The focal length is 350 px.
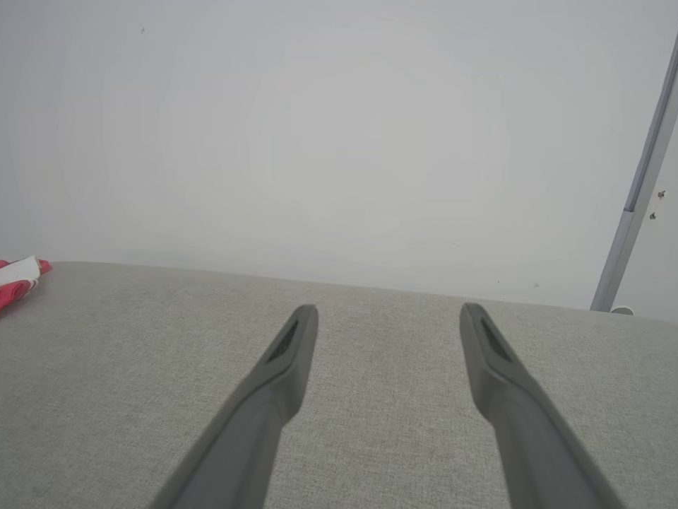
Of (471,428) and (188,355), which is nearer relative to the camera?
(471,428)

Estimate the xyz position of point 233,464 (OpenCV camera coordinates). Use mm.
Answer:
(-19, 38, 65)

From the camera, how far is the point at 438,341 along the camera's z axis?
35.7cm

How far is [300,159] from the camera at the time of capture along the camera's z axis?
1.902ft

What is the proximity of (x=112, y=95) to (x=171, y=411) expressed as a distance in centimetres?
55.4

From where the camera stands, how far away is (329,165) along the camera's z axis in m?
0.573

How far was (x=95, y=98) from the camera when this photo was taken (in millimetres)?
618

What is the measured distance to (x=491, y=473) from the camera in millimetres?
226

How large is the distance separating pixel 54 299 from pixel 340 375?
1.279 ft

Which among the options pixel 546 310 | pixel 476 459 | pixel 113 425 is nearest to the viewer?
pixel 476 459

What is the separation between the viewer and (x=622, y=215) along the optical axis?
21.30 inches

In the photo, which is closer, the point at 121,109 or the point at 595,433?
the point at 595,433

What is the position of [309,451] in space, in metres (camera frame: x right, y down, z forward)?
(-0.020, 0.140, 0.251)

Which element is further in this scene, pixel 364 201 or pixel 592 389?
pixel 364 201

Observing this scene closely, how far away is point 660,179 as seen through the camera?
50.5cm

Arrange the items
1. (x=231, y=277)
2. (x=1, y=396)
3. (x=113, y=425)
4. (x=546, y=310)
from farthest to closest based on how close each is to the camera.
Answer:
(x=231, y=277), (x=546, y=310), (x=1, y=396), (x=113, y=425)

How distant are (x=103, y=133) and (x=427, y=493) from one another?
72.5 centimetres

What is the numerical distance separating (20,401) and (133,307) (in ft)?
0.475

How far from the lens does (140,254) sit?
74.2 centimetres

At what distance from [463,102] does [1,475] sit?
1.983 ft

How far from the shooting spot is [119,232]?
732 mm

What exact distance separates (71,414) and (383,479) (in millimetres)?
251

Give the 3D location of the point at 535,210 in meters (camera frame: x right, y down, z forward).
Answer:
(0.312, -0.070, 0.524)
